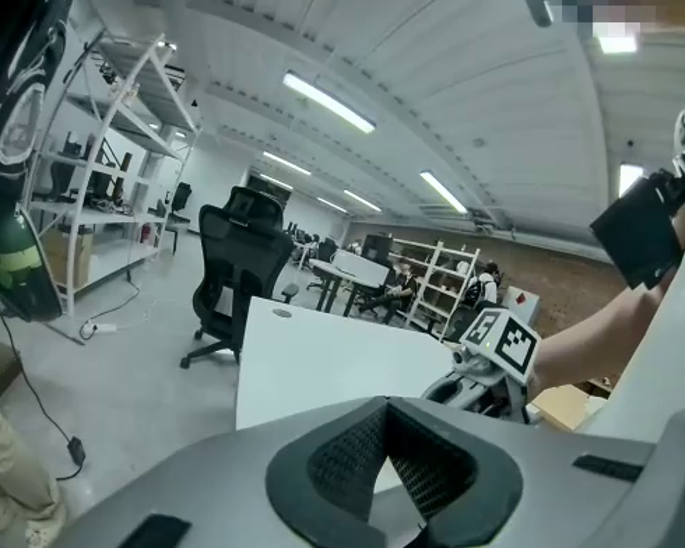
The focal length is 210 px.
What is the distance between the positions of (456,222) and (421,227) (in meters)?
1.32

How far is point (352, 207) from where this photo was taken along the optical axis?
602.3 cm

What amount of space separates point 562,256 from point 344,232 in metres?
5.51

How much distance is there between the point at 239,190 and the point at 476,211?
436.7 cm

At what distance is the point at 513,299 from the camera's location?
8.580 feet

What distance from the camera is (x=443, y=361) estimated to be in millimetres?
658

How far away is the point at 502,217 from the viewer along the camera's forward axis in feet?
10.88

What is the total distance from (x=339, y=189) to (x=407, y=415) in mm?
6060

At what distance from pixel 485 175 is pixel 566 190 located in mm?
1186

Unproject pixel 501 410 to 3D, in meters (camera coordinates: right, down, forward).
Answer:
(0.179, 0.157, 0.170)

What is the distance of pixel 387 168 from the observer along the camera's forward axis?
13.154ft

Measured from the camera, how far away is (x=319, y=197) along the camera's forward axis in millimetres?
5997

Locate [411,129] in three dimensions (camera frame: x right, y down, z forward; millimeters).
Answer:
(784, -1823, 2290)

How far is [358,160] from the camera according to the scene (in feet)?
13.33

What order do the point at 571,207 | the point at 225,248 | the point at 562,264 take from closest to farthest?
the point at 225,248, the point at 571,207, the point at 562,264

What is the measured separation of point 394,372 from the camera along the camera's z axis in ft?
1.54

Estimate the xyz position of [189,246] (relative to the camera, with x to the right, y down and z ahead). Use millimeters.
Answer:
(-3300, -632, 4212)

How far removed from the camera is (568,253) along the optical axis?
7.865ft

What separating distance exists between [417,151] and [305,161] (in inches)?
128.68

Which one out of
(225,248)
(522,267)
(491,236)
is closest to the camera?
(225,248)

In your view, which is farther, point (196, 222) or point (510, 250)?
point (196, 222)

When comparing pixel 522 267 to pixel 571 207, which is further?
pixel 522 267
